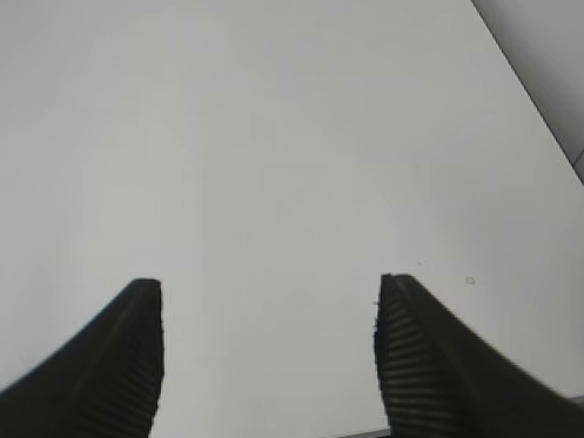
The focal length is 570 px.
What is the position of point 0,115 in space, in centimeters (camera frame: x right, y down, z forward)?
(-23.0, -8.2, 45.0)

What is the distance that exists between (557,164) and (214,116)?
27.1 centimetres

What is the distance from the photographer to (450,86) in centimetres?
49.4

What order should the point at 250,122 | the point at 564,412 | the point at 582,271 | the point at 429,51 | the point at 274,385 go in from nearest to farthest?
the point at 564,412 < the point at 274,385 < the point at 582,271 < the point at 250,122 < the point at 429,51

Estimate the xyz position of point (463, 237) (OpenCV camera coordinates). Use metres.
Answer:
(0.121, 0.013, 0.411)

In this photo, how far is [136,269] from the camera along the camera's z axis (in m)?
0.383

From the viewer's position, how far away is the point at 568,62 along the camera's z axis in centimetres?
47.7

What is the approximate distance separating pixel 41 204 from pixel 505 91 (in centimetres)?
38.3

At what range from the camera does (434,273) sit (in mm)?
395

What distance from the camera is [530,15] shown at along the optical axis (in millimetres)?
515

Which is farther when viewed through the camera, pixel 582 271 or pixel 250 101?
pixel 250 101

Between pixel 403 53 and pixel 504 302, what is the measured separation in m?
0.244

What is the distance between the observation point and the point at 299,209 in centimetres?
41.7

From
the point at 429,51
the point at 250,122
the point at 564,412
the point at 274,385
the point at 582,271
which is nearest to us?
the point at 564,412

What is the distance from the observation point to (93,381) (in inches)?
3.15

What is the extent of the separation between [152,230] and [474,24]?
0.358 meters

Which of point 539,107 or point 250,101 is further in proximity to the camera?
point 539,107

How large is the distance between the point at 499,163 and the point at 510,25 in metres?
0.177

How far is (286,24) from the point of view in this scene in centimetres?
53.0

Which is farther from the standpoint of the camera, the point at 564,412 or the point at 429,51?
the point at 429,51

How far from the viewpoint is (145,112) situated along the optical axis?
461 millimetres

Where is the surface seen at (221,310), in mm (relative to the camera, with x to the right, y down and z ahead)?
(-45, 59, 371)

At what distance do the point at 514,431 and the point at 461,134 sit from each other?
41.9 centimetres
